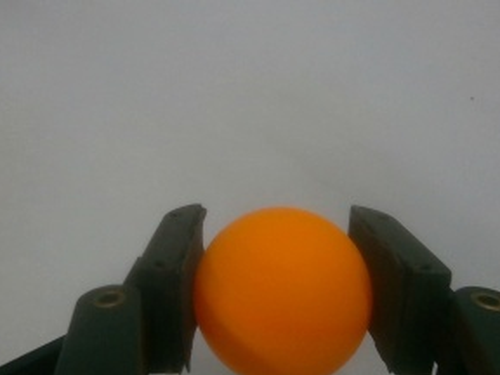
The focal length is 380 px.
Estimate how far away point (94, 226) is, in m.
0.176
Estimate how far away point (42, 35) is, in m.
0.252
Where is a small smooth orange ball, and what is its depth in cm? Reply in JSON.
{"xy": [283, 290], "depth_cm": 7.1}
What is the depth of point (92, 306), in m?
0.065
